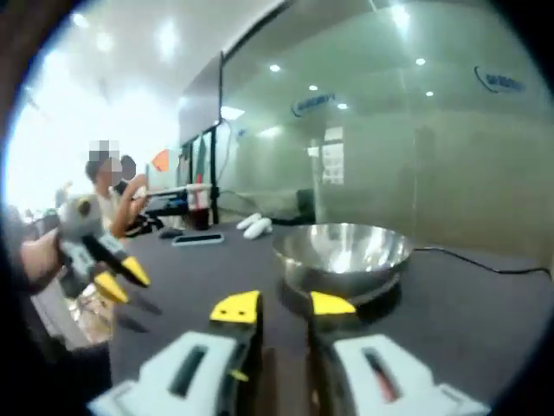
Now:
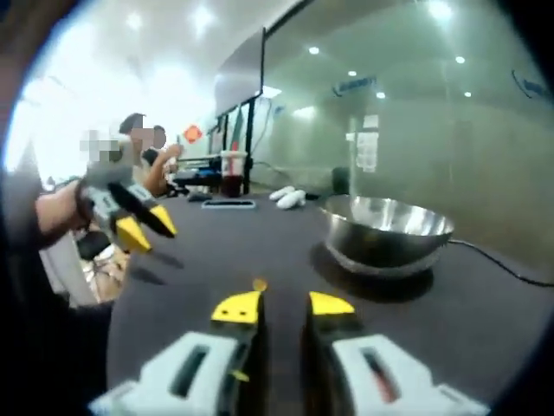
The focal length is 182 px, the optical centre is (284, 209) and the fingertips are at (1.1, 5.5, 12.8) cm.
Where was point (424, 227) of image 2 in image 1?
[384, 250]
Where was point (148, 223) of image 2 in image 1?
[123, 273]
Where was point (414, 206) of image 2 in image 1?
[373, 227]
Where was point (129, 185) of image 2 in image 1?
[100, 236]
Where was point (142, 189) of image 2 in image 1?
[112, 239]
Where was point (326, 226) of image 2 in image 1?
[283, 266]
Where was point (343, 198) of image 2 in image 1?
[300, 230]
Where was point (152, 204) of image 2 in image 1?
[123, 256]
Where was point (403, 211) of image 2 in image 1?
[362, 235]
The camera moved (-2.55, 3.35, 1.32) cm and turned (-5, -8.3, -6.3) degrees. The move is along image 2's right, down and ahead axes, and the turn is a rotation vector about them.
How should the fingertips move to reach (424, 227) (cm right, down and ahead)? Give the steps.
Match in image 1: (384, 250)
Lens distortion: too large to triangulate
Depth ≈ 22.0 cm
Right of the camera ≈ 21.6 cm
Down from the camera ≈ 2.7 cm
From the fingertips = (right, down, depth) - fingertips = (21.6, 2.7, 22.0) - (1.1, 5.5, 12.8) = (20.5, -2.8, 9.2) cm
Would closing now pinch that exact spot? no
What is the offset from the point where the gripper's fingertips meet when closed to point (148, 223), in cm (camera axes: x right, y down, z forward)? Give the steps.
Match in image 1: (123, 273)
Lens distortion: too large to triangulate
Depth ≈ 18.8 cm
Right of the camera ≈ -17.7 cm
Down from the camera ≈ 1.7 cm
From the fingertips = (right, down, depth) - fingertips = (-17.7, 1.7, 18.8) - (1.1, 5.5, 12.8) = (-18.8, -3.8, 6.0) cm
Would closing now pinch that exact spot? no
